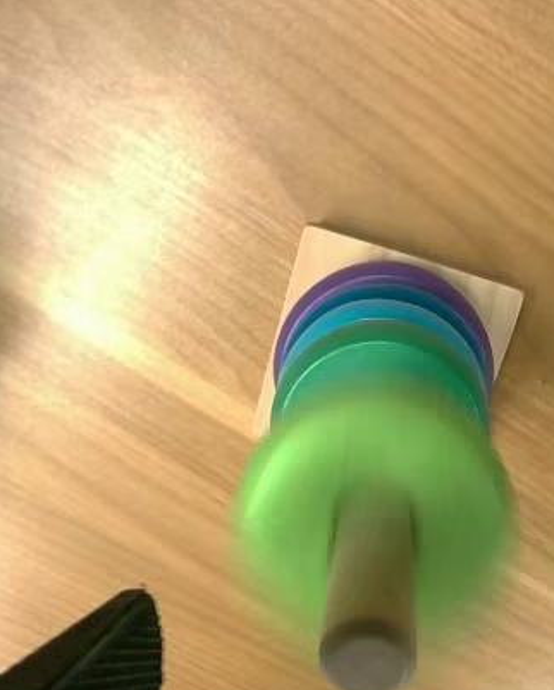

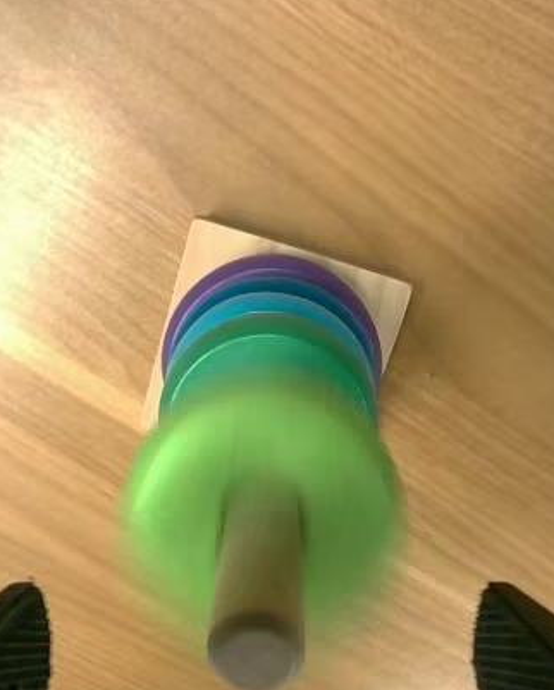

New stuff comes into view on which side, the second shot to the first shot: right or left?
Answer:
left
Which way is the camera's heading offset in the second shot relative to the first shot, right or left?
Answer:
right
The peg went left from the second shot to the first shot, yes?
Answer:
no
